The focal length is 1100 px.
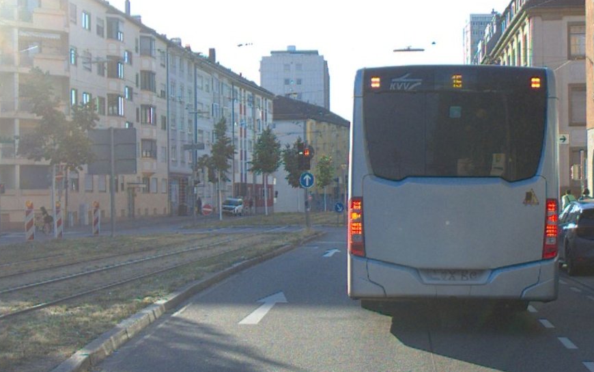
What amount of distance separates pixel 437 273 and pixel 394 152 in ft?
4.74

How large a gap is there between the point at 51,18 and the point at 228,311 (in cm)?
5947

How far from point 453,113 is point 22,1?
64.6 m

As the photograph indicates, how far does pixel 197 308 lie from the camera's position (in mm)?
16176

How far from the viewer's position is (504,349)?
11.7 m

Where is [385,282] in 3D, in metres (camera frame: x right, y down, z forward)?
(1.05, 1.08, 12.94)

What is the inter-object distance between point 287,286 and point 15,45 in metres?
54.3

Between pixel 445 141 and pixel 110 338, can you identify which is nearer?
pixel 110 338

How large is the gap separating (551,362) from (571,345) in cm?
122

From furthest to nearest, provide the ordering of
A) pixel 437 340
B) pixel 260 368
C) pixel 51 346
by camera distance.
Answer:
pixel 437 340 → pixel 51 346 → pixel 260 368

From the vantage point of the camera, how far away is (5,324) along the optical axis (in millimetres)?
13684

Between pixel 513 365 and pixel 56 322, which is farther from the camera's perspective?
pixel 56 322

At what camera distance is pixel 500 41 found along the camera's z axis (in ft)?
243

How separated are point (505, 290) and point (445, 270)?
0.73m

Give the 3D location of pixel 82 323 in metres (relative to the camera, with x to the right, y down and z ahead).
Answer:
(-2.52, 1.54, 13.11)

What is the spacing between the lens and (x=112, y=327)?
1247 centimetres

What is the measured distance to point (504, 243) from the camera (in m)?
12.8

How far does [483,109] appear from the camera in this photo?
12.9m

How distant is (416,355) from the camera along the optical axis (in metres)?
11.2

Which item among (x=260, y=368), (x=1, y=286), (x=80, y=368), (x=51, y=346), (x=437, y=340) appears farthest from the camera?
(x=1, y=286)

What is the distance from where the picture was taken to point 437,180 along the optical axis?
1284 centimetres

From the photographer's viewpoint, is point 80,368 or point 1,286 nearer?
point 80,368

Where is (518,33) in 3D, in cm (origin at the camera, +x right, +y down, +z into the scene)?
(1370, -899, 6779)
